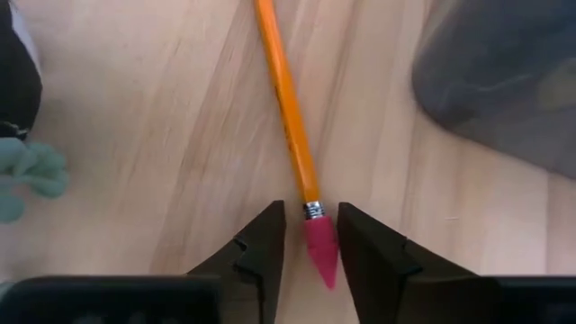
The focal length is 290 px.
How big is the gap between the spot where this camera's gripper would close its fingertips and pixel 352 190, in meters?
0.017

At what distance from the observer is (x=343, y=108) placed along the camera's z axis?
0.110 metres

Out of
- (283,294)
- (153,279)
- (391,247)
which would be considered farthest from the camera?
(283,294)

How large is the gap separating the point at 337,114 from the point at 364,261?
0.054 metres

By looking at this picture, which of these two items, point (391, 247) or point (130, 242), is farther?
point (130, 242)

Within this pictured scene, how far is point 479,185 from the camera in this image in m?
0.107

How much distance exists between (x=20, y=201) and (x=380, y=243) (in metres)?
0.118

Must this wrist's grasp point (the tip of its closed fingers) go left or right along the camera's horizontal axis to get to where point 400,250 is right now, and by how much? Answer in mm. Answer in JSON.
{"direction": "right", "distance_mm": 17}

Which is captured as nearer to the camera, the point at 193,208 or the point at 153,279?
the point at 153,279

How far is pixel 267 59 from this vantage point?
0.111 m

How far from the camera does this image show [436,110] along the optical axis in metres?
0.107

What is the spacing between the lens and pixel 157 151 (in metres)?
0.105

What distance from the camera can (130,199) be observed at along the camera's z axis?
0.337 feet

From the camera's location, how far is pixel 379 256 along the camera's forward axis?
7.0 cm

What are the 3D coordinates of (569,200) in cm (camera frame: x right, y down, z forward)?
(10.5, 1.3, 10.7)

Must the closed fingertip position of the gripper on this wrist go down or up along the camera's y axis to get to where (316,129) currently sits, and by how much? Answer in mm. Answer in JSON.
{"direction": "up", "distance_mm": 31}

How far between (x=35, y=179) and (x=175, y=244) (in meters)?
0.051

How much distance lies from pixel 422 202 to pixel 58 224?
0.128m

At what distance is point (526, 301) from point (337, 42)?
10.1cm

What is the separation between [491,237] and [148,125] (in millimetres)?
131

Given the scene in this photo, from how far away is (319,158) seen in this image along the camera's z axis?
107mm

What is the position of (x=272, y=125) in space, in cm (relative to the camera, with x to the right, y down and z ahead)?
(-0.4, -1.4, 10.8)

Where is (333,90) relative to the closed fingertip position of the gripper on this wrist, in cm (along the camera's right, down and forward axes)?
(0.8, -4.6, 0.1)

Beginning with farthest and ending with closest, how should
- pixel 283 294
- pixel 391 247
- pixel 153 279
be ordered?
pixel 283 294, pixel 391 247, pixel 153 279

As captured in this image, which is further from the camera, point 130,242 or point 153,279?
point 130,242

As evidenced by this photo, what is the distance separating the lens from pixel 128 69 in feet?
0.359

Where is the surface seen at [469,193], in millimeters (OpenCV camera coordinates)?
(68, 11, 106)
